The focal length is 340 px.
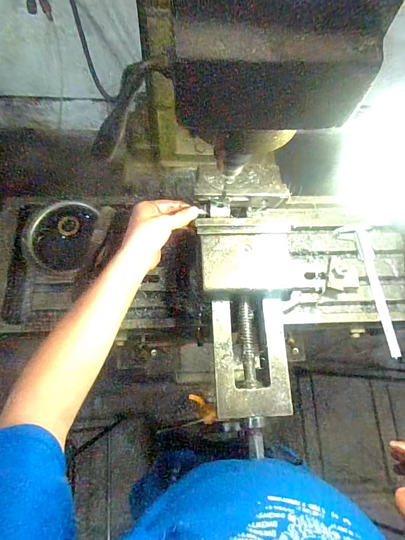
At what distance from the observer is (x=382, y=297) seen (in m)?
0.55

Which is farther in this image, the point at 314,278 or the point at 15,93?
the point at 15,93

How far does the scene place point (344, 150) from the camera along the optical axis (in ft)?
2.38

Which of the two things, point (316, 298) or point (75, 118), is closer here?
point (316, 298)

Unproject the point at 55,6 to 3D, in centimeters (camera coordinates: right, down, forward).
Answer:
(-48.7, -87.1, 112.1)

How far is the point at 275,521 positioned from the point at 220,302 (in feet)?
0.79

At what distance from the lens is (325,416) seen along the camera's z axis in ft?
2.31

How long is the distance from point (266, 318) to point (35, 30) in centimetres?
147.8

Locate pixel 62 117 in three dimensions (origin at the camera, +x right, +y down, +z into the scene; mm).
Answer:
(-676, -737, 1634)

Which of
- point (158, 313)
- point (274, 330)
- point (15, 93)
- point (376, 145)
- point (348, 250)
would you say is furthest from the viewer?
point (15, 93)

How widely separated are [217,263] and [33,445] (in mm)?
274

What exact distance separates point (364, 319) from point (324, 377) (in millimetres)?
228

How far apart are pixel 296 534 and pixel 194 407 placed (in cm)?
42.9

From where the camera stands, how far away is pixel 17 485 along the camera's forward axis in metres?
0.26

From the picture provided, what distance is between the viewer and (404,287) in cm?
56.7

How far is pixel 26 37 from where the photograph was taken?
1324mm

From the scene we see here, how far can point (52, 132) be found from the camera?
5.322 feet

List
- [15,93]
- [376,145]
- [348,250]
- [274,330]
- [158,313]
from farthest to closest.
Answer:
[15,93]
[376,145]
[348,250]
[158,313]
[274,330]

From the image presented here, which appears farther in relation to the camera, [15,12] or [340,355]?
[15,12]

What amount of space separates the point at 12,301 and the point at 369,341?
2.254 feet

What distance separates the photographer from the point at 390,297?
575mm

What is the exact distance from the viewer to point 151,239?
1.393 ft

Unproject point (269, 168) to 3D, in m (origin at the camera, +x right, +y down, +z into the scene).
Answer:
(0.098, -0.147, 0.493)
